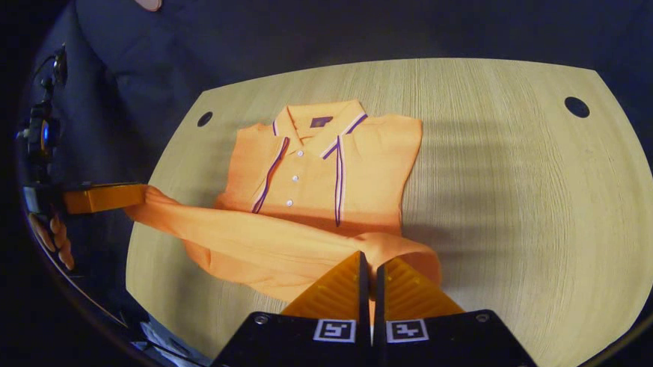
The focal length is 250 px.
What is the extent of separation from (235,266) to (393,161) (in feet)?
0.860

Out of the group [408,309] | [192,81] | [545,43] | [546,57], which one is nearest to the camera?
[408,309]

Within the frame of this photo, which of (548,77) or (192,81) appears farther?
(192,81)

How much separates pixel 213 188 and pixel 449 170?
15.39 inches

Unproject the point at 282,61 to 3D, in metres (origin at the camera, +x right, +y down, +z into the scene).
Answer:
(-0.113, -0.311, 0.484)

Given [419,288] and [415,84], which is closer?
[419,288]

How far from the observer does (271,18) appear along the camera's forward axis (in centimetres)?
35.3

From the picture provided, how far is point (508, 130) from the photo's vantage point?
0.261m

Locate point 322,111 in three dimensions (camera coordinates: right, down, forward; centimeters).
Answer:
(-0.9, -13.7, 39.4)

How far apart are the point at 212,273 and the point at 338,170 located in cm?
26.0

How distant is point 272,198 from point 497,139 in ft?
1.101

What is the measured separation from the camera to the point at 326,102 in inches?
16.44

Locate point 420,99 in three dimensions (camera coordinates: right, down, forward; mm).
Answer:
(150, -154, 345)

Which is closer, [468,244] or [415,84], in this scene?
[468,244]

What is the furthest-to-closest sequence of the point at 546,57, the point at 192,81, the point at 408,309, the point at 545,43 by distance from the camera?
the point at 192,81, the point at 546,57, the point at 545,43, the point at 408,309

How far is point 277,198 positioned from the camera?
346 mm

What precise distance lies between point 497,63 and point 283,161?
449 mm

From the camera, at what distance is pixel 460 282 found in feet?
0.692

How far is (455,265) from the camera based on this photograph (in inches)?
8.73

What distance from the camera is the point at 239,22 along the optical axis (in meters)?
0.371

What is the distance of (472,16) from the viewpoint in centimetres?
24.8

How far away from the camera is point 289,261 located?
210 millimetres

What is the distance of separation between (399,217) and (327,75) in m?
0.370
